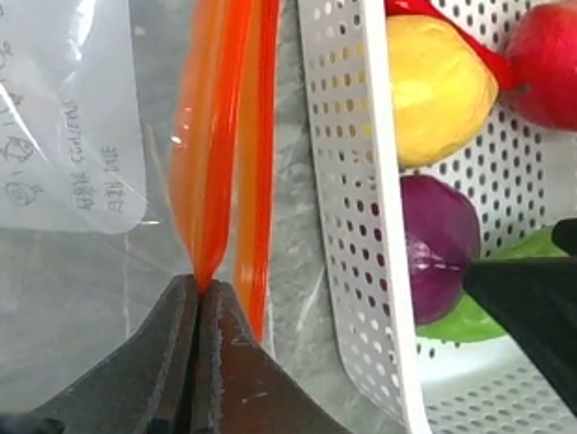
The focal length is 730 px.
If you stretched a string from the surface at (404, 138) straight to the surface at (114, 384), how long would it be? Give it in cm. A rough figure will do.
26 centimetres

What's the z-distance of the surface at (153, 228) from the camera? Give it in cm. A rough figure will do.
34 centimetres

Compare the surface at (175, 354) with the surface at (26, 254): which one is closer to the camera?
The surface at (175, 354)

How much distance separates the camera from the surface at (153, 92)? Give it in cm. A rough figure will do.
34 centimetres

